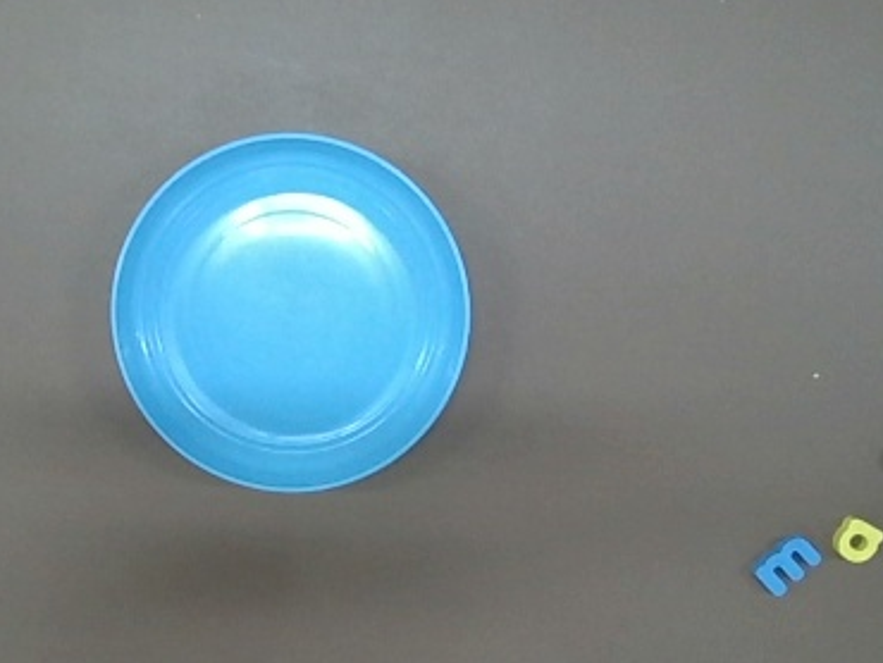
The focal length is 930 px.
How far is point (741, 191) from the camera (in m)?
0.523
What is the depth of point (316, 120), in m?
0.513
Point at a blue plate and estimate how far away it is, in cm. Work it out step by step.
Position in the image: (292, 284)
Edge pixels: (291, 134), (291, 490)
Size in the image = 490 - 134 = 356 px
Actual size ~ 19.7 cm
Distance from the camera = focal length * actual size / size in the image = 930 * 19.7 / 356 = 51.5 cm
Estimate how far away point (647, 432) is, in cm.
54.8
